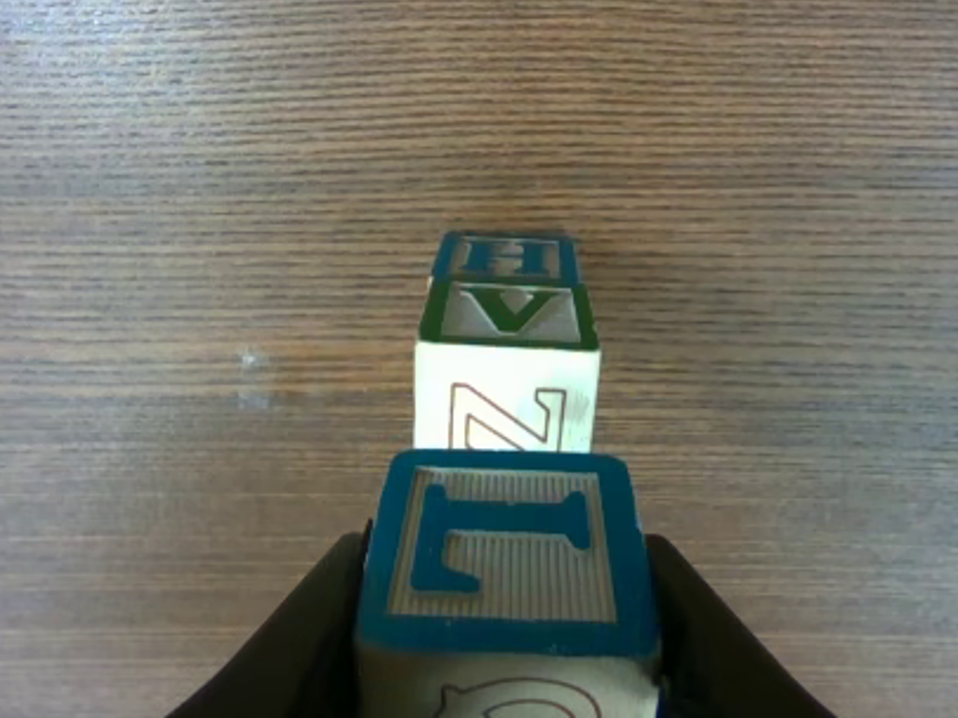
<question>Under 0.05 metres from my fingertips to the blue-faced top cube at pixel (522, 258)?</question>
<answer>No</answer>
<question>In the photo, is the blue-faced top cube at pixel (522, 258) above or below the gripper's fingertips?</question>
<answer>Above</answer>
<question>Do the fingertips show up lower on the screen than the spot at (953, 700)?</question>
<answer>No</answer>
